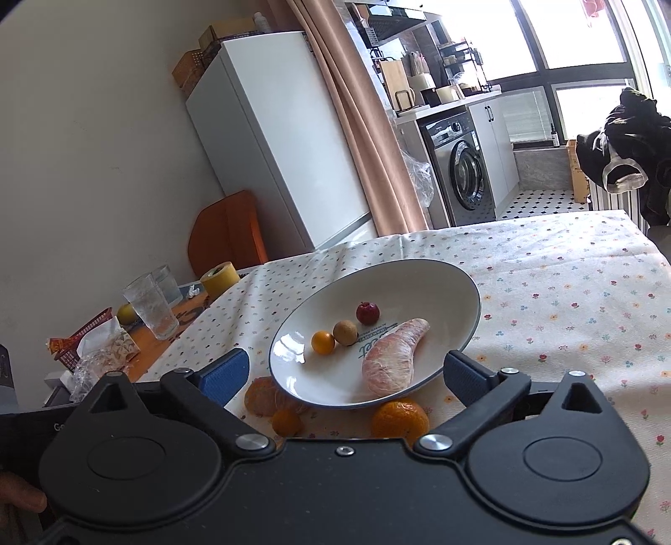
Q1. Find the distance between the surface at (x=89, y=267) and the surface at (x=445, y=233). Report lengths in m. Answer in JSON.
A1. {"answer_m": 1.322}

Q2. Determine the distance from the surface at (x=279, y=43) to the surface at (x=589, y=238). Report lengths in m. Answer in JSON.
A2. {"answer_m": 1.172}

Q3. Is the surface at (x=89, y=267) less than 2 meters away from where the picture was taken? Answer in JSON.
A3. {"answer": true}

